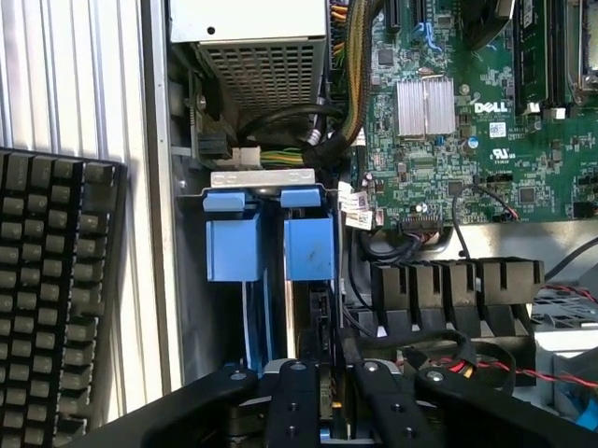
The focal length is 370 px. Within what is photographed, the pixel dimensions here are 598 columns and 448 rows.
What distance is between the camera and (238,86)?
19.5cm

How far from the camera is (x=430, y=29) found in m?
0.28

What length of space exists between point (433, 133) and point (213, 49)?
0.19 meters

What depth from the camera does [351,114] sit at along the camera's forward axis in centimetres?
21.8

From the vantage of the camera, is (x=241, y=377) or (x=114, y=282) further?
(x=114, y=282)

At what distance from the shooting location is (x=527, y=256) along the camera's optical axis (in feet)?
1.01

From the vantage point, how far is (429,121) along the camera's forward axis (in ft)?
0.93

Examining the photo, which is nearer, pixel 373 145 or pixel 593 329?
pixel 593 329

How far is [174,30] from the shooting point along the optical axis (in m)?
0.15

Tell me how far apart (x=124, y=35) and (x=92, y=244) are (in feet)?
0.60

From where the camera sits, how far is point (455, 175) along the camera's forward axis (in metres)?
0.29

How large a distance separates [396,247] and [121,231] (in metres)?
0.23

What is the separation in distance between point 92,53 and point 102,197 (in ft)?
0.43

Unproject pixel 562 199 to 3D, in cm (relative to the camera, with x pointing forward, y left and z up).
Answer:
(29.5, -21.5, 2.4)

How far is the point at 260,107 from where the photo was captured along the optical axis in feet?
0.77

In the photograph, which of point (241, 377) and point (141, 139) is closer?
point (241, 377)

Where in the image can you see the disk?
(309, 246)

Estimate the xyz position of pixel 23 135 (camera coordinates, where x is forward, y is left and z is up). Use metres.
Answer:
(0.317, 0.239, 0.081)
